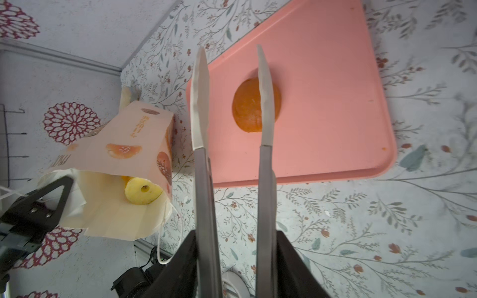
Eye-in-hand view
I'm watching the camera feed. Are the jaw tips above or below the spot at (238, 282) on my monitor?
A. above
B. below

A. above

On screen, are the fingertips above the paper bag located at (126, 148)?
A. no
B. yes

A. no

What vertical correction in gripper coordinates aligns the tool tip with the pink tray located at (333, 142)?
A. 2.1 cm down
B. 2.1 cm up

A. 2.1 cm down

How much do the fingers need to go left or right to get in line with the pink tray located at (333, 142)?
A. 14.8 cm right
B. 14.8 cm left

A. 14.8 cm right

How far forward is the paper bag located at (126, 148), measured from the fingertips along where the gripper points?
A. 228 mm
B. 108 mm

A. 228 mm

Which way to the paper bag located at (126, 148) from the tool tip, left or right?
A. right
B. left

B. left

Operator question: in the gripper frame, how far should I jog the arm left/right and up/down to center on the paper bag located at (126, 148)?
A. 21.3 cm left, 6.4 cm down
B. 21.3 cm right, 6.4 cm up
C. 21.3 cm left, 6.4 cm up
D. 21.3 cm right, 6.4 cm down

A. 21.3 cm left, 6.4 cm down

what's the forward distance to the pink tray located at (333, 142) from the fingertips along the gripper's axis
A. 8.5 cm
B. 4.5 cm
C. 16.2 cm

C. 16.2 cm

